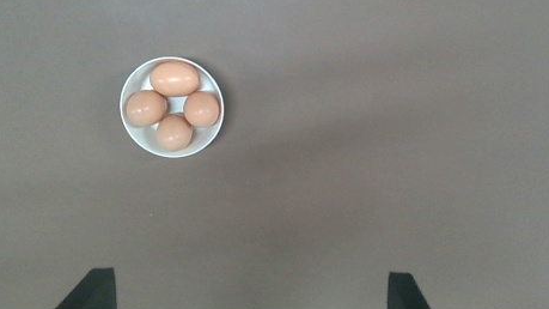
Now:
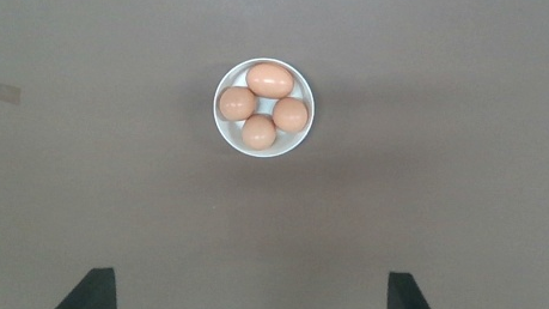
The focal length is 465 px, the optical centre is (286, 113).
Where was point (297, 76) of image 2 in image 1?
[199, 69]
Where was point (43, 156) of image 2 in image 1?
out of view
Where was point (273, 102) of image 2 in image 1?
[183, 99]
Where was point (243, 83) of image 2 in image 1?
[148, 86]
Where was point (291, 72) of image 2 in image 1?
[193, 66]
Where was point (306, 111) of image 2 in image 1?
[217, 103]
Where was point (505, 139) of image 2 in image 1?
[425, 93]
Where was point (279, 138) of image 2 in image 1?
[197, 135]
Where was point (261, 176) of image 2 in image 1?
[191, 175]
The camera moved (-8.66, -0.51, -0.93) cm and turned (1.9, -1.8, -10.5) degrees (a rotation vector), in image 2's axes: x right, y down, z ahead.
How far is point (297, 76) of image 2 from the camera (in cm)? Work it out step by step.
Match in image 1: (199, 69)
Lens distortion: small
Corrected for the turn = (199, 69) rotated by (-1.9, 1.8, 10.5) degrees = (222, 71)
Disparity in x = 222 - 297 = -75 px
Pixels from centre = 222 - 286 = -64 px
Depth = (focal length × move right - pixels from centre × move ahead) / disparity = (465 × (-8.66) - (-64) × (-0.93)) / (-75) = (-4026.9 - 59.52) / (-75) = -4086.42 / (-75) = 54.5 cm
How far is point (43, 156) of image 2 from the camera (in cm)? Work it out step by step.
Match in image 1: out of view, so can't triangulate
Depth by eye ≈ 61.4 cm
